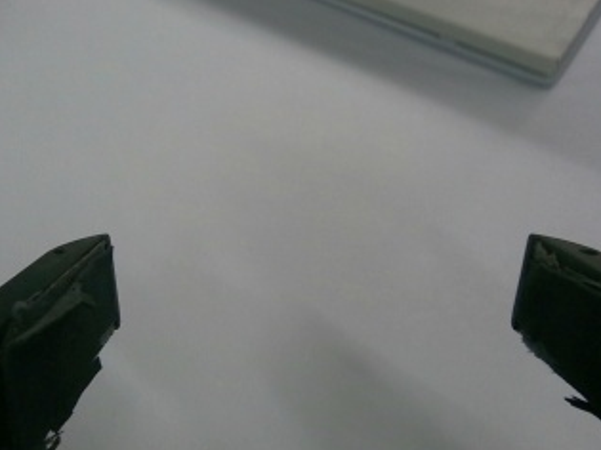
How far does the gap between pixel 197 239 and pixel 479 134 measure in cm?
14.3

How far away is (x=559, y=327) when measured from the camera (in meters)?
0.08

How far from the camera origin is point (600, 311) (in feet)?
0.24

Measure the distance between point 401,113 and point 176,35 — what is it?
0.14 m

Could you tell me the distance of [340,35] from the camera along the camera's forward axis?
0.25 meters

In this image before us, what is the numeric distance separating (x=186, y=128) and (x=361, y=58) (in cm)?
10.8

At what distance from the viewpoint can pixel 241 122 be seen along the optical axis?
0.21m

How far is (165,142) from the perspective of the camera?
0.20 meters

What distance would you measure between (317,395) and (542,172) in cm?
14.2

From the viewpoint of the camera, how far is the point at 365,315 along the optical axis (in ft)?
0.51

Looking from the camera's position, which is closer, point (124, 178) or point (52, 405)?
point (52, 405)

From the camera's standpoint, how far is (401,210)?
180 mm

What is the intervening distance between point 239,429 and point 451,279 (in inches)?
3.73

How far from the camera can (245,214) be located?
177 millimetres

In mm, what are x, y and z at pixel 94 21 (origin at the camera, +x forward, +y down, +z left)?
(254, -129, 131)

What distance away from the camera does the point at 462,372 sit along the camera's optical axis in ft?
0.47

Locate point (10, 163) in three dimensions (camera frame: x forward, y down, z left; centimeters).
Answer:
(18.9, -3.0, 13.9)

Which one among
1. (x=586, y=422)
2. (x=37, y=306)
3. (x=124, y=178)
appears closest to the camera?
(x=37, y=306)

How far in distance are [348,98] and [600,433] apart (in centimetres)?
17.1

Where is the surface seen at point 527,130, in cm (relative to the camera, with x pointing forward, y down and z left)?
(20.7, -4.6, -11.0)

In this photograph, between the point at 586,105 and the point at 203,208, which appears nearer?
the point at 203,208

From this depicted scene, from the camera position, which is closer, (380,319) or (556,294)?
(556,294)

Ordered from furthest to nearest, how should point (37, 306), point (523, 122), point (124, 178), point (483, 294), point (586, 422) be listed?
point (523, 122)
point (124, 178)
point (483, 294)
point (586, 422)
point (37, 306)
